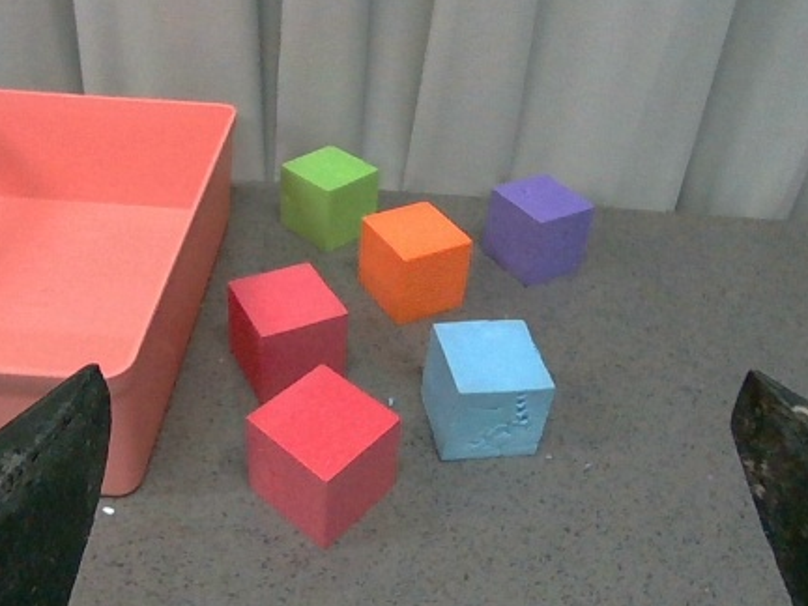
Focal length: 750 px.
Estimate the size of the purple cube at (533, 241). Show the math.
Actual span ≈ 9.5 cm
Edge pixels: (525, 285), (547, 177)
Apparent span = √((547 − 525)² + (285 − 177)²) = 110 px
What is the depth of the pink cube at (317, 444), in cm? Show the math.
Actual span ≈ 8.0 cm
Edge pixels: (271, 399), (375, 502)
Apparent span = √((375 − 271)² + (502 − 399)²) = 146 px
Distance = focal length × actual span ÷ apparent span = 750 × 8.0 ÷ 146 = 41.1 cm
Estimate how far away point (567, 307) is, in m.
0.586
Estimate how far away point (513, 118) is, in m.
0.687
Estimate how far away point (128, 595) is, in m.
0.365
